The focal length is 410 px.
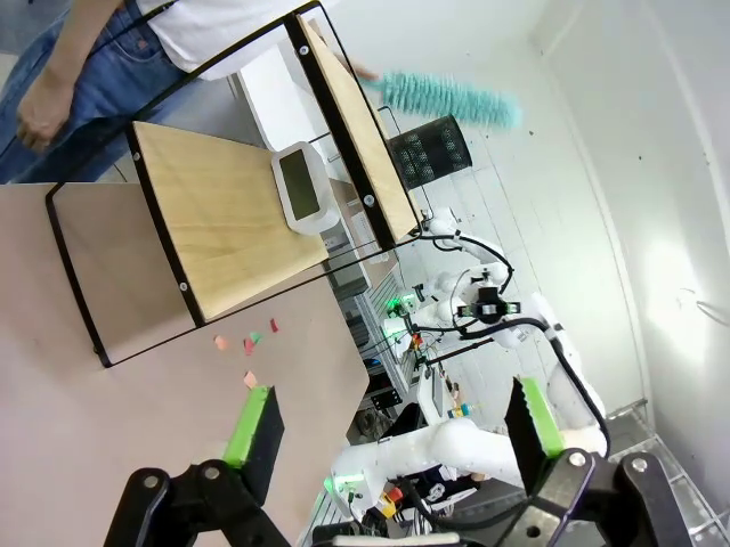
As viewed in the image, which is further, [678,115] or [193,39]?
[678,115]

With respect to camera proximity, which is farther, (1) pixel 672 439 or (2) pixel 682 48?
(1) pixel 672 439

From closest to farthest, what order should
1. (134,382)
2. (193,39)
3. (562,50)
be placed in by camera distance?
(134,382) < (193,39) < (562,50)

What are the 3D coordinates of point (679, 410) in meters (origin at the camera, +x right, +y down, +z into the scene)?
(2.702, 1.130, 2.726)

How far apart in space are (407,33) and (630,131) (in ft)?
5.91

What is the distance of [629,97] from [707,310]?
56.57 inches

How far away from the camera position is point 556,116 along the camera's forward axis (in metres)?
3.22

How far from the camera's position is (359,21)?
2.59 metres

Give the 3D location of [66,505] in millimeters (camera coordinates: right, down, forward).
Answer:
(-272, 204, 263)

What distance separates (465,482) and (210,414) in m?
2.50

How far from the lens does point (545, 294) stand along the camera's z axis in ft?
11.73

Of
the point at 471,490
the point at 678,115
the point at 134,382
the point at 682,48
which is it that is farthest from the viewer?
the point at 471,490

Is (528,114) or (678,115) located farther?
(528,114)

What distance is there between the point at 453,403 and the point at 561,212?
1927 millimetres

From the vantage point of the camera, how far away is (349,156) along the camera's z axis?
290 millimetres

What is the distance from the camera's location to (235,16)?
1.641 feet

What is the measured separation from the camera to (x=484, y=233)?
11.899 feet

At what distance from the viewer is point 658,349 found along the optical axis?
2967mm

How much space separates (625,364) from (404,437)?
11.504 ft

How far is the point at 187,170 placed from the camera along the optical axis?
387 mm

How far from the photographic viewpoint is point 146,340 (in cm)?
45.7

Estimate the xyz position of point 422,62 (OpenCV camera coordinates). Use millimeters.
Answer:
(484, -1887, 3223)

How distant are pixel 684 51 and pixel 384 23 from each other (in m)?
2.07
